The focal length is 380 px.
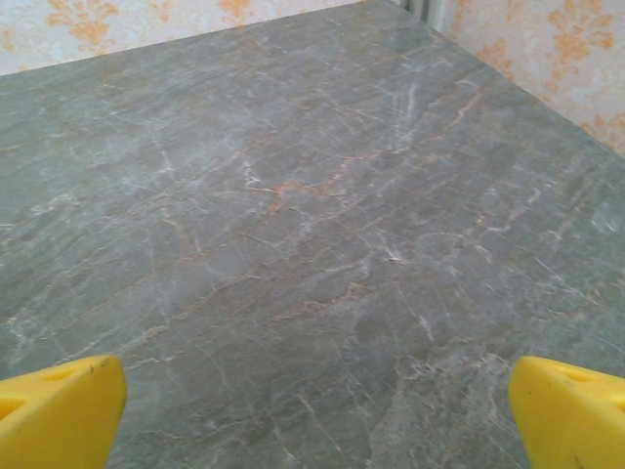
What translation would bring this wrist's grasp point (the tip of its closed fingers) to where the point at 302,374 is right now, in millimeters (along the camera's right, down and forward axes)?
(-6, 25, 67)

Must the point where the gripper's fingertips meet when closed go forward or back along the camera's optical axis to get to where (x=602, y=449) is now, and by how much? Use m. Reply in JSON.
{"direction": "back", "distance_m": 0.028}

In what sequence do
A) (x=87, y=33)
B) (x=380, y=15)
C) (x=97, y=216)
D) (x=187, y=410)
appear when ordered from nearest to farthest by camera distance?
(x=187, y=410)
(x=97, y=216)
(x=87, y=33)
(x=380, y=15)

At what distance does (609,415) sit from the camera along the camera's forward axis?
0.06m

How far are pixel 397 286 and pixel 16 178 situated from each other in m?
0.26

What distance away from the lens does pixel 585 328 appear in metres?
0.17

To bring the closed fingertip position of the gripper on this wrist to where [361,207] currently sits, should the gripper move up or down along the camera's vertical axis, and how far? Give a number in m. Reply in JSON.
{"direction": "up", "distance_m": 0.049}

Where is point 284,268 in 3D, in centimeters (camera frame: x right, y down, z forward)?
(-1.6, 1.9, 19.6)

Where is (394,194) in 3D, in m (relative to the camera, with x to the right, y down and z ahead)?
(0.046, -0.022, 0.226)

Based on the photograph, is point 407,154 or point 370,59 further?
point 370,59

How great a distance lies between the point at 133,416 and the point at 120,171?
164 millimetres

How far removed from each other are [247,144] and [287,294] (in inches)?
5.00

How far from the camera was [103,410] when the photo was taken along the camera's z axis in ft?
0.28

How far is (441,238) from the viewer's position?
8.00 inches

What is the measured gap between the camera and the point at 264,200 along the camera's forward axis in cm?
22.9

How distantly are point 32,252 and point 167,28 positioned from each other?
276 millimetres

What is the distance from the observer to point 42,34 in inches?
13.85

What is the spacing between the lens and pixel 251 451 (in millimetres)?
142

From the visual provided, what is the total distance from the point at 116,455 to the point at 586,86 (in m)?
0.38

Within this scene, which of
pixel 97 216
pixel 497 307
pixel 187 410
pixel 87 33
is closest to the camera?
pixel 187 410

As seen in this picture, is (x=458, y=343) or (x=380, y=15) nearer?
(x=458, y=343)

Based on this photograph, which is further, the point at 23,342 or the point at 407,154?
the point at 407,154

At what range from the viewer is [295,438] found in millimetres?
144

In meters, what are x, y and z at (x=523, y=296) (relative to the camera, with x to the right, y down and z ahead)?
(0.097, 0.031, 0.178)

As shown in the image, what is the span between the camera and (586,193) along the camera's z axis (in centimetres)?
21.9

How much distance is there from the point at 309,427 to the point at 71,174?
22.7cm

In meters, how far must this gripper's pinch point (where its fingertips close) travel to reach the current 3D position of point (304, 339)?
0.08
